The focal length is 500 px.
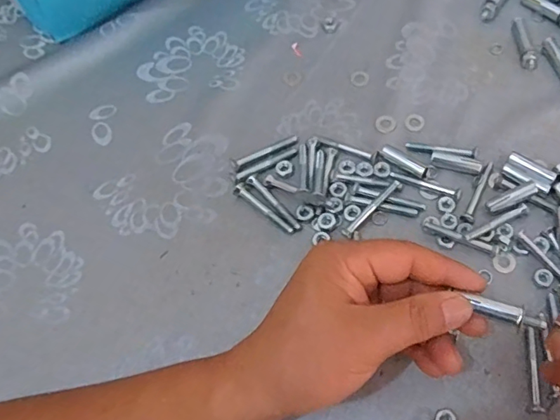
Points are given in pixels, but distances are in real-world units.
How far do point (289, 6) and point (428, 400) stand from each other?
0.366m

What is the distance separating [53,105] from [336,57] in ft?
0.777

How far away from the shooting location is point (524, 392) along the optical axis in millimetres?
293

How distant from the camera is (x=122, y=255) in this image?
393 millimetres

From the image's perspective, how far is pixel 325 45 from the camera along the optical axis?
45.5cm

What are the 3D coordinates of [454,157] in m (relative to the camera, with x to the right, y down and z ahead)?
(0.136, -0.041, 0.373)

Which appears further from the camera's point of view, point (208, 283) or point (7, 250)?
point (7, 250)

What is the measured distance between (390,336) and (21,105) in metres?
0.379

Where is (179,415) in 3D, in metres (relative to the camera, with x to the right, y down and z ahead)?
(-0.047, 0.104, 0.263)

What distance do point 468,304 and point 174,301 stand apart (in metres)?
0.207

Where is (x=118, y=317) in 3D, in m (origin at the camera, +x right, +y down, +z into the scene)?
(-0.104, 0.074, 0.369)

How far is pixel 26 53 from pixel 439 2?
36.5 centimetres

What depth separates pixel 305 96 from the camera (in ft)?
1.417

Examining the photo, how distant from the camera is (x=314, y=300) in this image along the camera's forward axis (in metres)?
0.249

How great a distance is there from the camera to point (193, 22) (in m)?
0.489

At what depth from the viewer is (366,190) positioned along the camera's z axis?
14.82 inches

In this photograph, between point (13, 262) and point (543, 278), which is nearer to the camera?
point (543, 278)

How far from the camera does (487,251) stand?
339 mm

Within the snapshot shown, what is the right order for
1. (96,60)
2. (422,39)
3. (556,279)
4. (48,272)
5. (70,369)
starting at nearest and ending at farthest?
(556,279) → (70,369) → (48,272) → (422,39) → (96,60)

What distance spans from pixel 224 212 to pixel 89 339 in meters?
0.123

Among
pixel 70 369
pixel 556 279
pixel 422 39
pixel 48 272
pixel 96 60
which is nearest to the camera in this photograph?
pixel 556 279

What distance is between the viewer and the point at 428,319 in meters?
0.245
